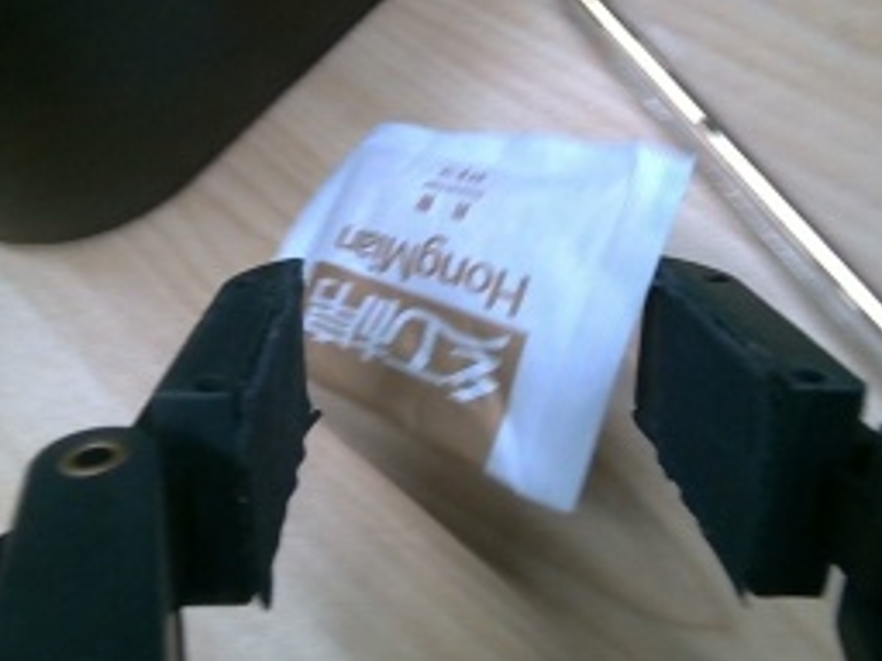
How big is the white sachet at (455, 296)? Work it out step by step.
True size ≈ 5.0 cm
Edge pixels: (411, 425), (511, 135)
Size in pixels = √((511 - 411)² + (425 - 135)²) = 307 px
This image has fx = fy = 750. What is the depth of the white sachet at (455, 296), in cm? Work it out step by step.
Depth = focal length × true size / size in pixels = 750 × 5.0 / 307 = 12.2 cm
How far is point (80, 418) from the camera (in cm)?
13.4
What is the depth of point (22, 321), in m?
0.143
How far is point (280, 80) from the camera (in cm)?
14.8
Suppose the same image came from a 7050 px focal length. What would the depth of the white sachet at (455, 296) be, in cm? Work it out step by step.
Depth = focal length × true size / size in pixels = 7050 × 5.0 / 307 = 114.8 cm
